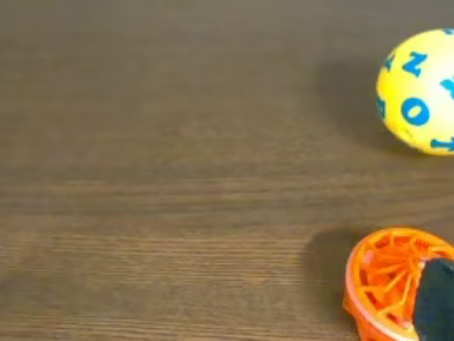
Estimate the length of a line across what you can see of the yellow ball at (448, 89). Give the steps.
Actual span ≈ 6.3 cm
Edge pixels: (448, 29), (448, 155)
Span in pixels = 155 − 29 = 126 px
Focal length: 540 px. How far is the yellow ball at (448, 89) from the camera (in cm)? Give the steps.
Depth = focal length × actual span ÷ span in pixels = 540 × 6.3 ÷ 126 = 27.0 cm
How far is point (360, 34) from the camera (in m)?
0.379
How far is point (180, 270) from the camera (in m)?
0.257
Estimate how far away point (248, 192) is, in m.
0.287
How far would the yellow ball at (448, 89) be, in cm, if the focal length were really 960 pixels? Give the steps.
Depth = focal length × actual span ÷ span in pixels = 960 × 6.3 ÷ 126 = 48.0 cm
